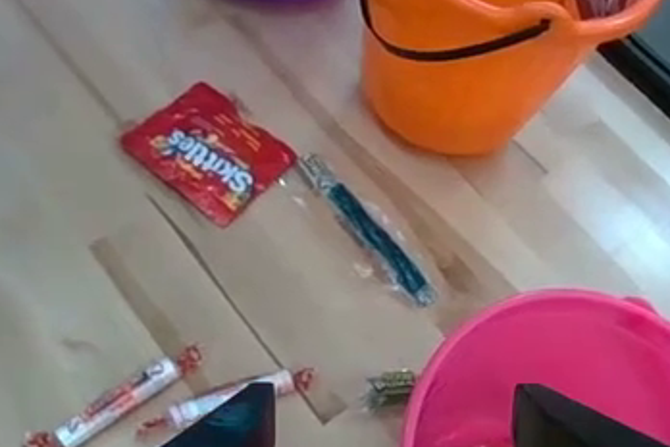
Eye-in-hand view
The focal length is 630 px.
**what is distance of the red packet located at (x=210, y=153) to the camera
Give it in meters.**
Roughly 0.376 meters.

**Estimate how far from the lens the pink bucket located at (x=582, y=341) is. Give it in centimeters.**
I'd say 26.1 centimeters.

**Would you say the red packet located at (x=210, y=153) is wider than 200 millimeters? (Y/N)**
N

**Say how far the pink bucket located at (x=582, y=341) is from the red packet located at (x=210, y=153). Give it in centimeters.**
It comes to 24.0 centimeters.

